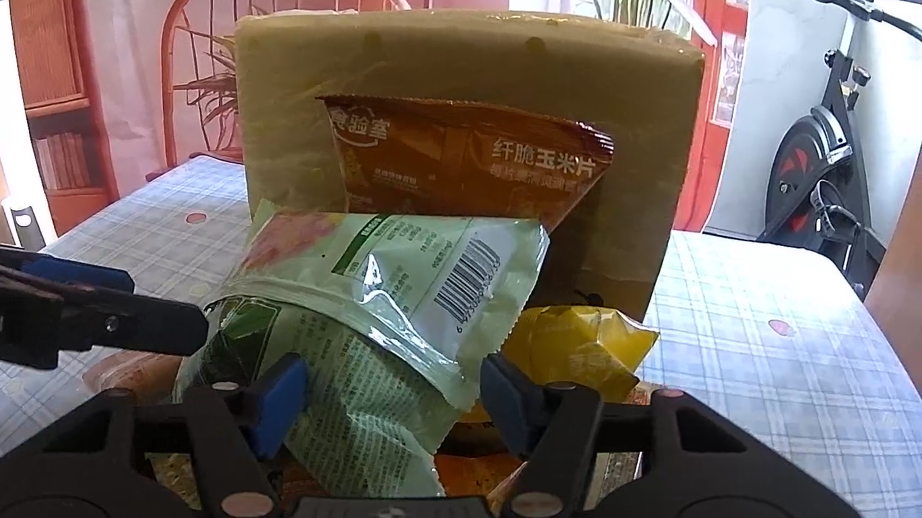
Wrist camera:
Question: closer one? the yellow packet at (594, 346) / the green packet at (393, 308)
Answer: The green packet.

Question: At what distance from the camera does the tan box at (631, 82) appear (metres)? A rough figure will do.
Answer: 0.22 m.

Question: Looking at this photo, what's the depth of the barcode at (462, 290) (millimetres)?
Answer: 162 mm.

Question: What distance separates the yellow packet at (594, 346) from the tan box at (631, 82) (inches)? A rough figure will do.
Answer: 5 in.

